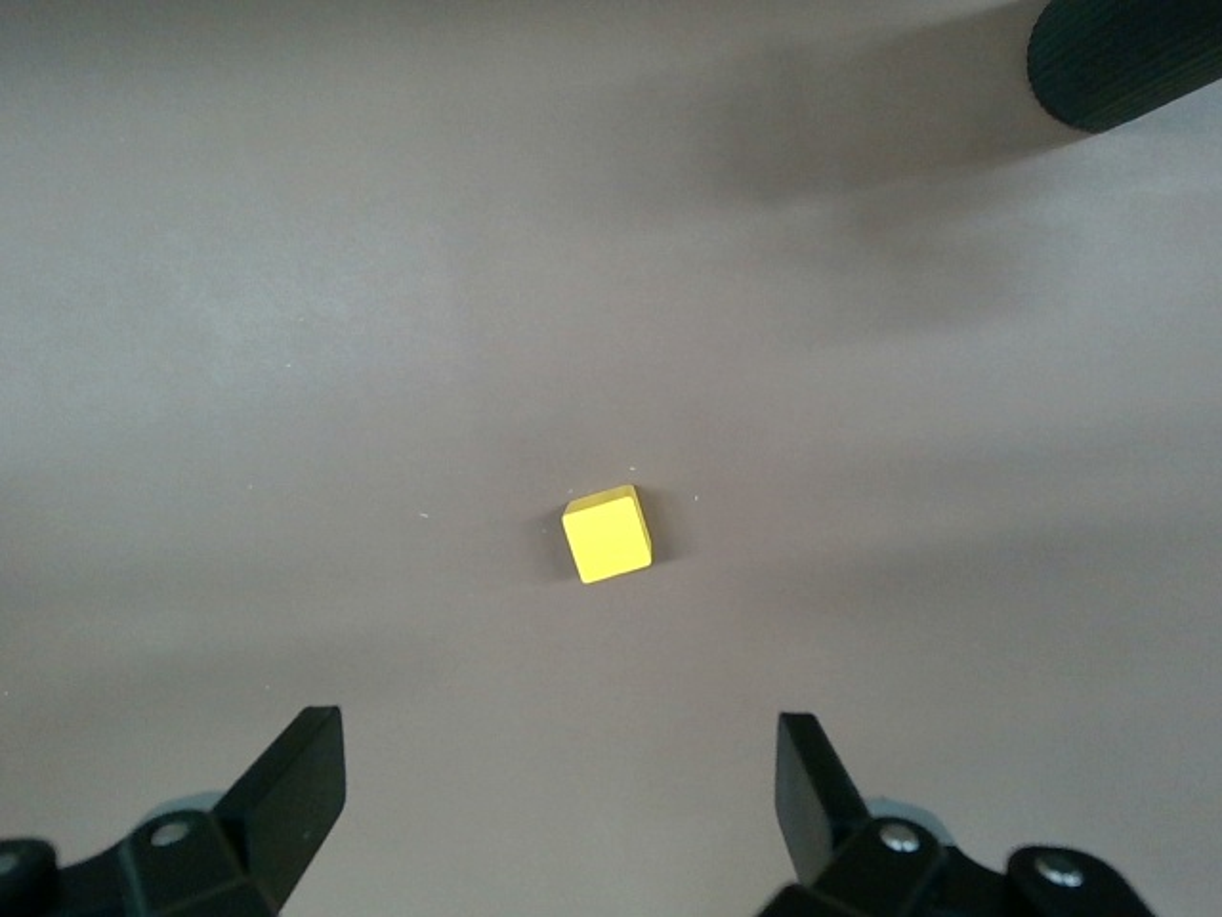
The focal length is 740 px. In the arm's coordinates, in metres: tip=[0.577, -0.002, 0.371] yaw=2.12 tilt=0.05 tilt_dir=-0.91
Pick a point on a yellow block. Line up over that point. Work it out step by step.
Yellow block: at (604, 524)
Going straight down, the gripper lands at: (619, 481)
Offset right in the picture: about -0.008 m
Offset up in the picture: about -0.021 m
Picture right, in the arm's axes = (cos(yaw), sin(yaw)) = (cos(2.12), sin(2.12)) = (-0.522, 0.853)
Picture up, in the arm's axes = (-sin(yaw), cos(yaw)) = (-0.853, -0.522)
Move = offset right * picture right + offset up * picture up = -0.008 * (-0.522, 0.853) + (-0.021) * (-0.853, -0.522) = (0.022, 0.004) m
New position = tip + move = (0.577, -0.002) + (0.022, 0.004) = (0.599, 0.002) m
Distance to move = sqrt(0.022^2 + 0.004^2) = 0.022 m
Lined up to begin with (within 0.02 m)? 0.022 >= 0.02, so no
